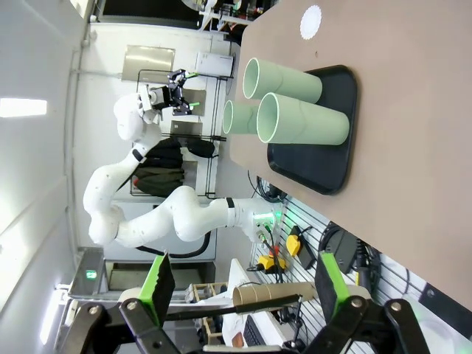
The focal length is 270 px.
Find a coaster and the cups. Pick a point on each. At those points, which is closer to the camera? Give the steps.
Coaster: pixel (311, 22), depth ≈ 56.6 cm
Cups: pixel (306, 125), depth ≈ 43.2 cm
Depths: 43.2 < 56.6
Closer: cups
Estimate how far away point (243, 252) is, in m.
3.372
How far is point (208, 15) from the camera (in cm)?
275.6
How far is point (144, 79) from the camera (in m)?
3.955
